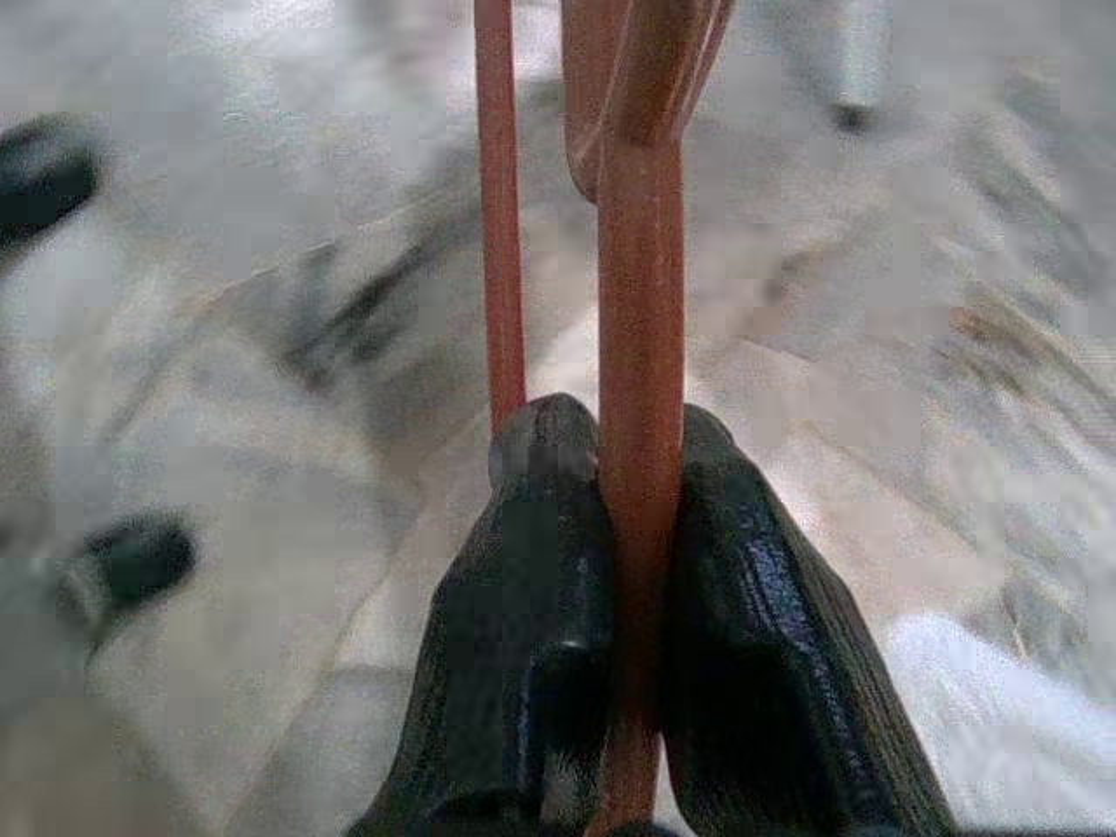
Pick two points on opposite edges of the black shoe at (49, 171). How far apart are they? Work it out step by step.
True size ≈ 8.5 cm
Endpoints: (49, 115), (49, 225)
Size in pixels = 225 - 115 = 110 px
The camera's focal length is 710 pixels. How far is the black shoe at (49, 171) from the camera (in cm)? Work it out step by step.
Distance = focal length × true size / size in pixels = 710 × 8.5 / 110 = 54.9 cm
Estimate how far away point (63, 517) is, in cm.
57.4
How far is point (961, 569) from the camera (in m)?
0.863
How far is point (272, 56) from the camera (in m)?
0.624
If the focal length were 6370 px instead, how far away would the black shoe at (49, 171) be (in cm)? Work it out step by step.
Distance = focal length × true size / size in pixels = 6370 × 8.5 / 110 = 492.2 cm
